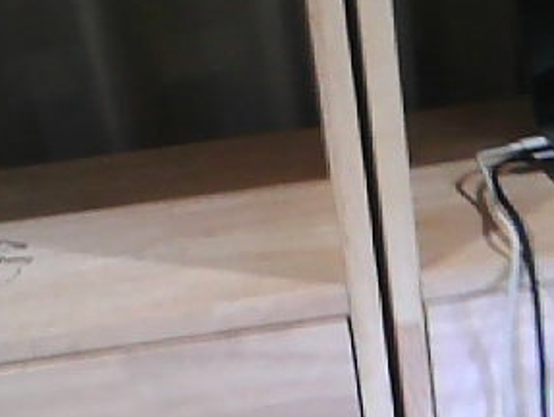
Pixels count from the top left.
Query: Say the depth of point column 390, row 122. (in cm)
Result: 52 cm.
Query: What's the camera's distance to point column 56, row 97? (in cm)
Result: It's about 90 cm away.
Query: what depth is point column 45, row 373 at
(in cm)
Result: The camera is 56 cm from point column 45, row 373.
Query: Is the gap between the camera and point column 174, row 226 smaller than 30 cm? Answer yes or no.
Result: No
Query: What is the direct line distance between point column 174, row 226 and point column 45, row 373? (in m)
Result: About 0.15 m.
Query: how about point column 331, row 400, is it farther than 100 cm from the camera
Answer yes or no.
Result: No
